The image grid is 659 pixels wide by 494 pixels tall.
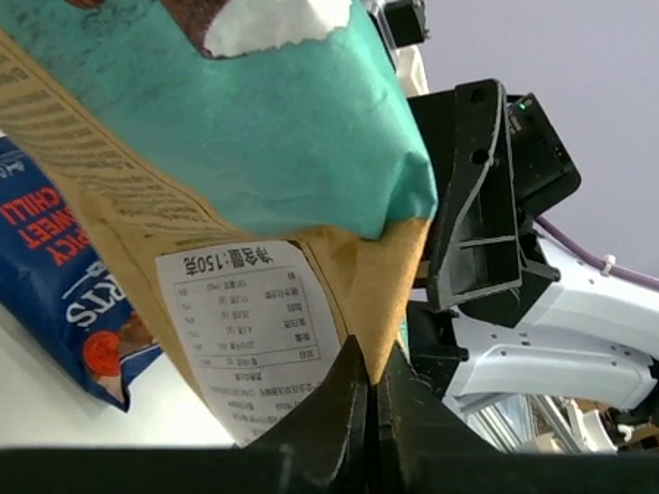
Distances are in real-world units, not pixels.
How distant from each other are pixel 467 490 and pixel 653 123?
0.81 metres

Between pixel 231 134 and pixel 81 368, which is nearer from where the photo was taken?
pixel 231 134

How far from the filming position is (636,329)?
0.45 meters

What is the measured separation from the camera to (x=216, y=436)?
426mm

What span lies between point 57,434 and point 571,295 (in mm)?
354

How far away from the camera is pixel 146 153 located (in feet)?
0.41

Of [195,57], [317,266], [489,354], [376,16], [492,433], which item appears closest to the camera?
[195,57]

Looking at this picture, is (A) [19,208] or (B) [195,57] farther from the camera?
(A) [19,208]

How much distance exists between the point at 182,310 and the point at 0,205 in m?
0.24

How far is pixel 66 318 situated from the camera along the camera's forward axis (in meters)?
0.35

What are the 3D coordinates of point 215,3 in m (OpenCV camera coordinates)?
(-0.019, -0.042, 0.103)

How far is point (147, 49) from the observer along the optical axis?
0.11 m

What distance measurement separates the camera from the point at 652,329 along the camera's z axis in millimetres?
446

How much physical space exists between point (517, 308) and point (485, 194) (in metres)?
0.16

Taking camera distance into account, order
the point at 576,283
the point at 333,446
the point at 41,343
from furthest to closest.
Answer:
the point at 576,283 → the point at 41,343 → the point at 333,446

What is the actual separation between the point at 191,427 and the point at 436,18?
54.4cm

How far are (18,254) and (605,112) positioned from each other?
674 mm

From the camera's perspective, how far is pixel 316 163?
0.12m

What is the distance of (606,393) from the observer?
19.37 inches

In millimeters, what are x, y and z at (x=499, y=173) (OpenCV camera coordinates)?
(84, -36, 278)

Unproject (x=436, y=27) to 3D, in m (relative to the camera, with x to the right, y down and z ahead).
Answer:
(0.131, -0.267, 0.700)

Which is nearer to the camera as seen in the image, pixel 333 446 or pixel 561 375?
pixel 333 446

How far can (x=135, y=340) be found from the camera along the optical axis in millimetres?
376
